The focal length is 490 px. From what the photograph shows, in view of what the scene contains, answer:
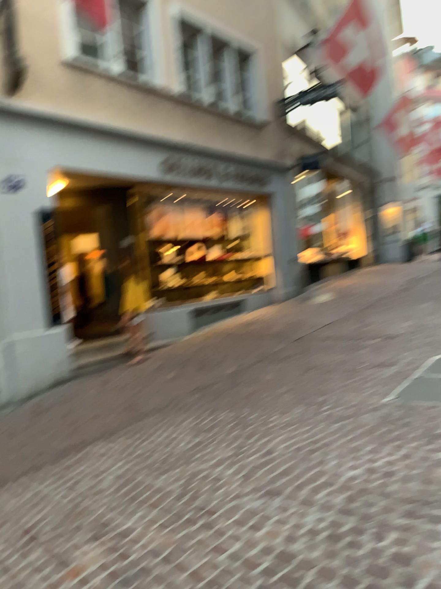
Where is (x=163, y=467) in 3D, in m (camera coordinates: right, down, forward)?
(-0.41, 1.30, 3.57)

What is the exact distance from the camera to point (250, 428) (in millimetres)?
3959

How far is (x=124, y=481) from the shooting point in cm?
347

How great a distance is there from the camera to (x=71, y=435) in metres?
4.82

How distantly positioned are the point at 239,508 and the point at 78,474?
5.31 feet

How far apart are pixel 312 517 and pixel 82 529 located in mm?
1369

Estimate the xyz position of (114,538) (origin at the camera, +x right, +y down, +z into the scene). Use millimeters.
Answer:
(-578, 1380, 2703)

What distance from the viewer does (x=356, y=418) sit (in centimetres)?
364

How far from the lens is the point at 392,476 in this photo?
2703 mm

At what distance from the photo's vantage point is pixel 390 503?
8.03 feet

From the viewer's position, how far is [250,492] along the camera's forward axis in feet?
9.43

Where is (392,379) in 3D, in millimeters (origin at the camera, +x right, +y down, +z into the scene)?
(1553, 820, 4387)

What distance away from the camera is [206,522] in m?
2.65

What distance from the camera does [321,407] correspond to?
4.05 m
